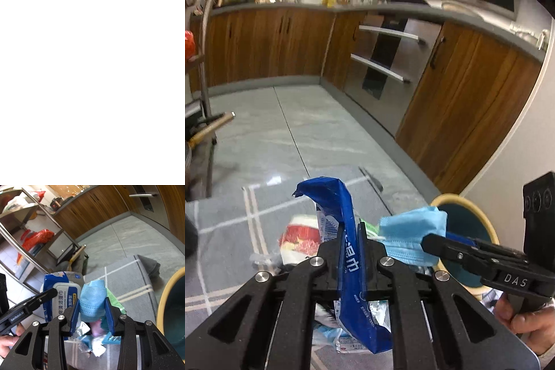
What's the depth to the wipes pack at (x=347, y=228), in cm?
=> 10.2
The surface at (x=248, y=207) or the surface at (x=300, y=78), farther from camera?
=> surface at (x=300, y=78)
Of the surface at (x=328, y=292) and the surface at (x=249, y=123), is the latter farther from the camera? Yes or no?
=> Yes
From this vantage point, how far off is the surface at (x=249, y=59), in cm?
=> 84.1
